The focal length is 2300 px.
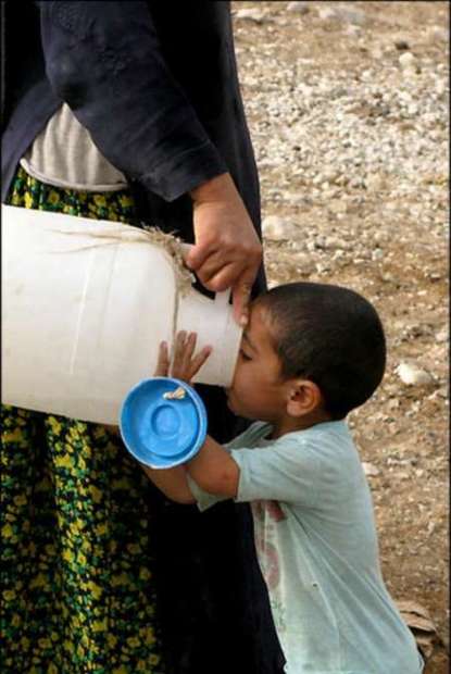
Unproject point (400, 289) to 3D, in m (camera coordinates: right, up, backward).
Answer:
(0.57, 0.15, -7.50)

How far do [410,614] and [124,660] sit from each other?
1432 millimetres

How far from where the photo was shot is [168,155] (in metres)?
2.99

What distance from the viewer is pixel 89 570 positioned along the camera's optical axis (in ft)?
11.6

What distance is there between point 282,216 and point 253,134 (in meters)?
1.14

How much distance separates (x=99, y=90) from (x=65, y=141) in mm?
249

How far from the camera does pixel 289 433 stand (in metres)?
3.31

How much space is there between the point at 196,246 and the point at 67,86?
269 mm

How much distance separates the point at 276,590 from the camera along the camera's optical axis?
3.42 meters

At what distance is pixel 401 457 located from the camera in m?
6.15

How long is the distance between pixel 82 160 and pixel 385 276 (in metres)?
4.45

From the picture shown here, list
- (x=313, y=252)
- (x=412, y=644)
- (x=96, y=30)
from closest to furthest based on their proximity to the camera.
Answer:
(x=96, y=30) → (x=412, y=644) → (x=313, y=252)

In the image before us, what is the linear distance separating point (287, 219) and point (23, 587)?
4.55 metres

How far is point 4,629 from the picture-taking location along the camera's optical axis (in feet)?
11.9

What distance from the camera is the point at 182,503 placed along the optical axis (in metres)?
3.50

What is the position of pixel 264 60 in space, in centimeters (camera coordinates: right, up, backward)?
(18, 126, -1043)

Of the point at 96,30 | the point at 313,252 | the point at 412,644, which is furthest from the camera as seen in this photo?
the point at 313,252

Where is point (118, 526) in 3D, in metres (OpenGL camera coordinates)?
(-0.16, -0.29, -3.55)

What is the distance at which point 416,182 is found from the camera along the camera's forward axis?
8.89m

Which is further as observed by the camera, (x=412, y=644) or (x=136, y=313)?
(x=412, y=644)

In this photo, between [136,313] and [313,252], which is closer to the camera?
[136,313]

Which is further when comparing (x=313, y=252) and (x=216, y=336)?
(x=313, y=252)

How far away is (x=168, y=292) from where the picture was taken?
3.04 m
